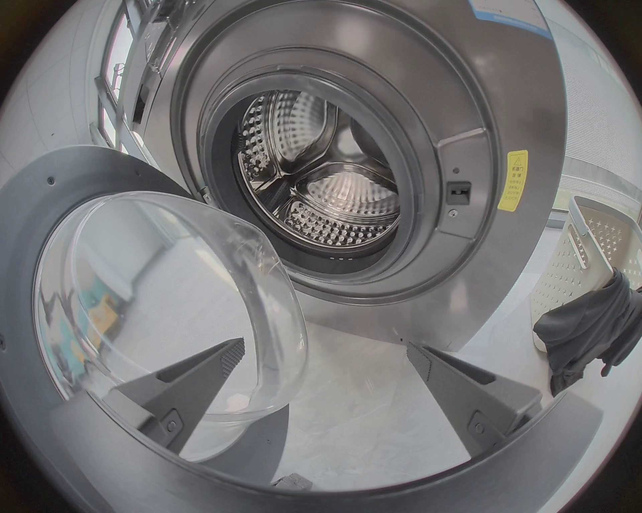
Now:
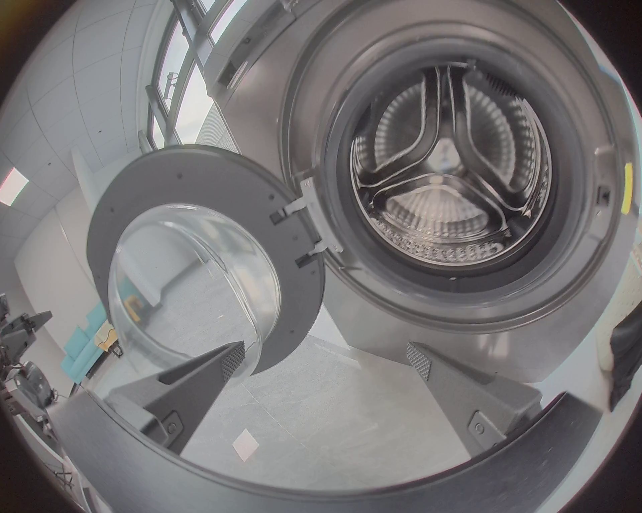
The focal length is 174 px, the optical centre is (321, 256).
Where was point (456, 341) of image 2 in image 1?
[350, 309]
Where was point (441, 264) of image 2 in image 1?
[329, 246]
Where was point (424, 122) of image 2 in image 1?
[326, 113]
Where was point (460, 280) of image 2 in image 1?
[339, 261]
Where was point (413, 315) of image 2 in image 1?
[312, 288]
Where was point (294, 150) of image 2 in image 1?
[193, 176]
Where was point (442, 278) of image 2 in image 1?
[327, 259]
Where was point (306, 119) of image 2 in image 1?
[191, 156]
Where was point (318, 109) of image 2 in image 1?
[195, 150]
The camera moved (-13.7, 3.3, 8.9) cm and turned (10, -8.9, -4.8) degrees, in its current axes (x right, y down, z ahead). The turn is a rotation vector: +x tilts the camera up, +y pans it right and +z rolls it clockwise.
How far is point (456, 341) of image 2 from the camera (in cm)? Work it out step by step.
Same point in image 1: (350, 309)
Lens distortion: too large to triangulate
Depth ≈ 24.4 cm
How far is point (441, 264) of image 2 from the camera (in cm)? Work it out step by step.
Same point in image 1: (329, 246)
Lens distortion: too large to triangulate
Depth ≈ 26.6 cm
